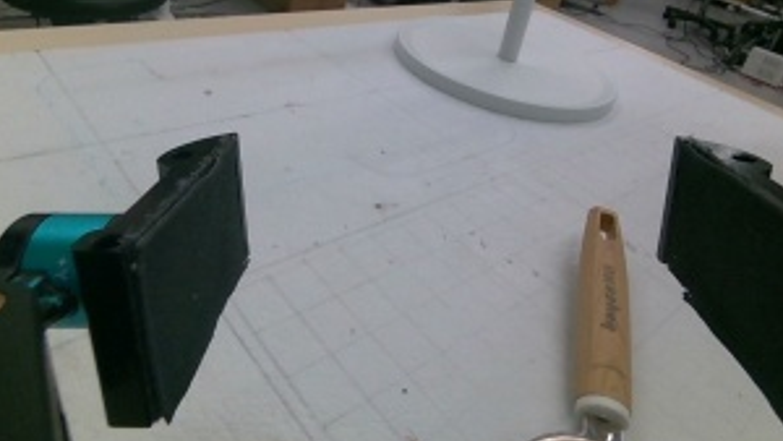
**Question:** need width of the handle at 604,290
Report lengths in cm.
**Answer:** Close to 2.0 cm.

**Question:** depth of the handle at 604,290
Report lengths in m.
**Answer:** 0.251 m.

